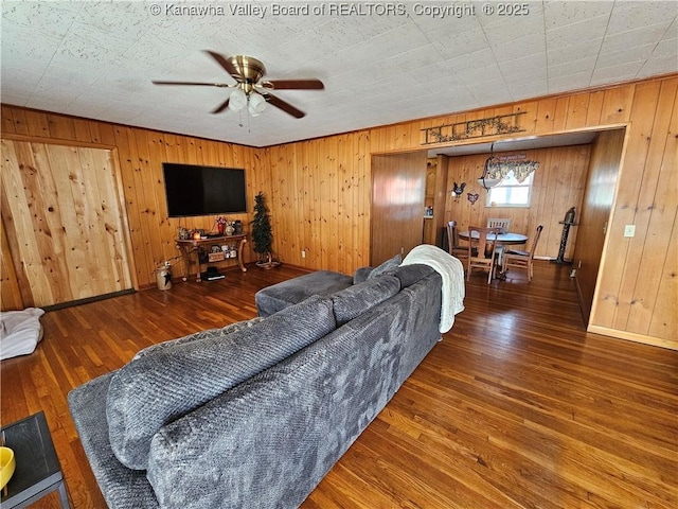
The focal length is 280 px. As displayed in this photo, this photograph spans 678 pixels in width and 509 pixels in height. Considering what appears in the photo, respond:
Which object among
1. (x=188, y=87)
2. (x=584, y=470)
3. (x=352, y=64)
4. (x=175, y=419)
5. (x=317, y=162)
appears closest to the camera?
(x=175, y=419)

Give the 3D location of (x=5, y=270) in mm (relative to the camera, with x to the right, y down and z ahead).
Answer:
(-3755, 185, 3141)

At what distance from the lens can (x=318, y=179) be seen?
4.86m

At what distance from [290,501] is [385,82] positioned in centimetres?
296

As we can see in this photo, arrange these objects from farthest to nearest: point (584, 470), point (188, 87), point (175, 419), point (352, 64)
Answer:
point (188, 87), point (352, 64), point (584, 470), point (175, 419)

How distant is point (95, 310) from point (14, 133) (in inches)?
83.9

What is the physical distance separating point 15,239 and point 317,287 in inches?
140

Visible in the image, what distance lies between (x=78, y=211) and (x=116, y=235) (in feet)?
1.65

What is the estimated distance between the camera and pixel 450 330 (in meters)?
2.89

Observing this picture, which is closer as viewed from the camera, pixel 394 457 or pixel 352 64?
pixel 394 457

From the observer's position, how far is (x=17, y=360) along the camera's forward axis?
7.82ft

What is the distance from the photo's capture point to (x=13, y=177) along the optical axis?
3.15 m

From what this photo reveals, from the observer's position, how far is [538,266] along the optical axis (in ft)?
18.0

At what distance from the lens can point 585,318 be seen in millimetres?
3051

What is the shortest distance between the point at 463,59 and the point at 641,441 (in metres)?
2.70

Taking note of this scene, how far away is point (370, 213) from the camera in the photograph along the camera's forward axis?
434cm

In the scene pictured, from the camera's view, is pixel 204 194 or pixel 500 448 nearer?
pixel 500 448

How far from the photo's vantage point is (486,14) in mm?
1597

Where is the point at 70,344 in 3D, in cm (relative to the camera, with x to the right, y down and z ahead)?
(-255, 85, 264)

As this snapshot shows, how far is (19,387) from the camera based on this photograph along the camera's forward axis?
204 centimetres

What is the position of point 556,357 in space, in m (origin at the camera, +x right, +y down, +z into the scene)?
(1.88, 0.89, 2.40)

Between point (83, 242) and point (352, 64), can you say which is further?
point (83, 242)

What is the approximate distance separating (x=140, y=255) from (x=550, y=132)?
5441 millimetres
